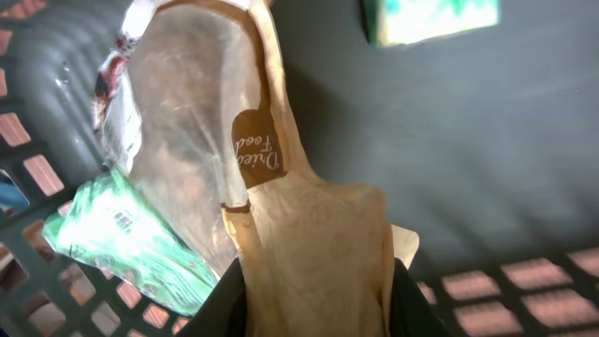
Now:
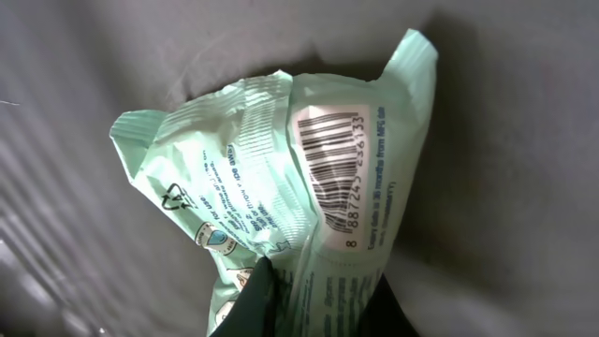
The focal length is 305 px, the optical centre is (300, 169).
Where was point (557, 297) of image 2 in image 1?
[451, 215]
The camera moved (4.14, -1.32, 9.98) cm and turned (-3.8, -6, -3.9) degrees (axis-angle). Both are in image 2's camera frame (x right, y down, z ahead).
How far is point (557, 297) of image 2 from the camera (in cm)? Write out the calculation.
Match in image 1: (451, 215)
Lens distortion: small
With the camera's turn undone = (451, 215) rotated by (3.8, 6, 3.9) degrees = (488, 208)
Disparity in y = 208 - 297 = -89 px
Pixels from centre = 208 - 169 = 39 px
Depth = (focal length * move down - pixels from centre * move ahead) / disparity = (305 * (-1.32) - 39 * 9.98) / (-89) = (-402.6 - 389.22) / (-89) = -791.82 / (-89) = 8.9 cm
